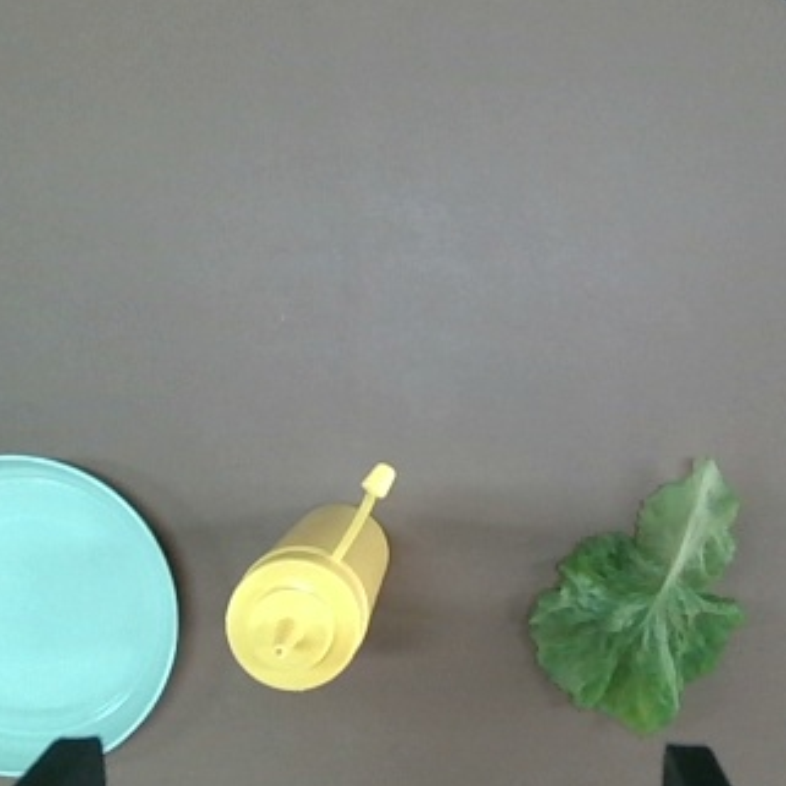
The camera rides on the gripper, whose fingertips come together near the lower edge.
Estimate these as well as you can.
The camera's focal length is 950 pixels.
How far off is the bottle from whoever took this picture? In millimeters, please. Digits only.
418
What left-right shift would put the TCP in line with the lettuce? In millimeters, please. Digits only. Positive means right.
129
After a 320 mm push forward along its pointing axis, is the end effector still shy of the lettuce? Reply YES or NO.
YES
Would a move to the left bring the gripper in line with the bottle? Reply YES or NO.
YES
